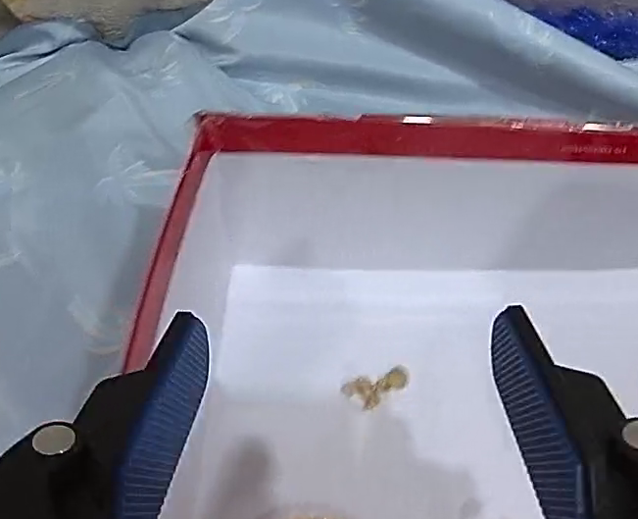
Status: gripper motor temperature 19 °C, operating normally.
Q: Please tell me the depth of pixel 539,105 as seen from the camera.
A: 314 millimeters
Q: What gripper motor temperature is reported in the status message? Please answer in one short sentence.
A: The reported gripper motor temperature is 19 °C.
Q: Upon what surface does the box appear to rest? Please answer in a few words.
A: A light blue cloth
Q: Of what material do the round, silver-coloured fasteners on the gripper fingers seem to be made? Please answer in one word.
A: Metal
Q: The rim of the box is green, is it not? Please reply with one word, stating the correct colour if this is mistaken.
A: Red
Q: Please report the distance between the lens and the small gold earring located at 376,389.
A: 248 millimeters
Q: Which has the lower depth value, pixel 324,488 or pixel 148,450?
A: pixel 148,450
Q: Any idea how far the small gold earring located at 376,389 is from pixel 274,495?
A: 62 millimeters
